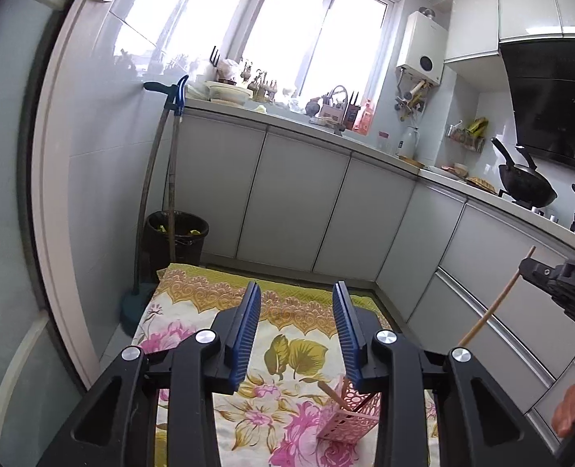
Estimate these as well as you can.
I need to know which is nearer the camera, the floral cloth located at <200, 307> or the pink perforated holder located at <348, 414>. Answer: The pink perforated holder
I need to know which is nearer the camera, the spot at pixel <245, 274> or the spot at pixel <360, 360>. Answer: The spot at pixel <360, 360>
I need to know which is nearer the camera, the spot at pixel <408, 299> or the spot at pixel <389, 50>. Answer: The spot at pixel <408, 299>
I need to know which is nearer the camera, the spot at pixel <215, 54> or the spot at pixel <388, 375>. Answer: The spot at pixel <388, 375>
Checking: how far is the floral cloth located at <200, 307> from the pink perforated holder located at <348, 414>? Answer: 37.6 cm
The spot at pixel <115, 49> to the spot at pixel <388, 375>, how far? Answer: 62.8 cm
